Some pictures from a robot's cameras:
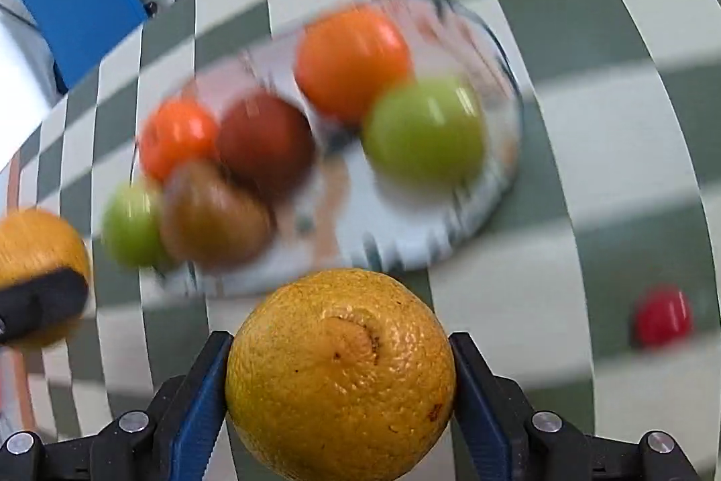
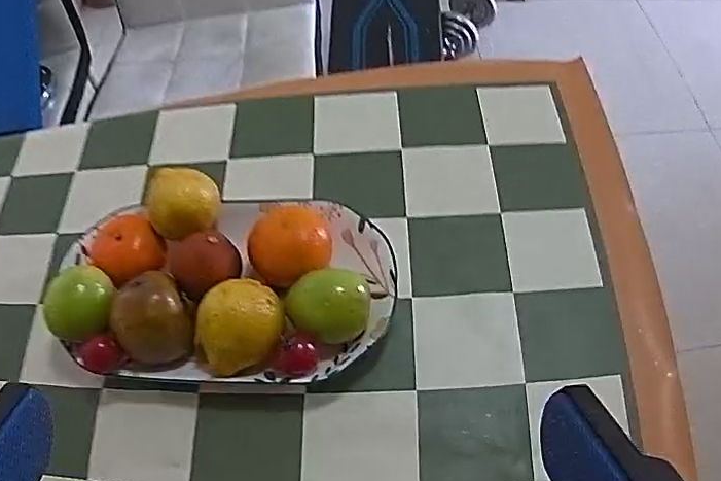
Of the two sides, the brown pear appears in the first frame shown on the left.
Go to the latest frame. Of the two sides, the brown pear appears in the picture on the left.
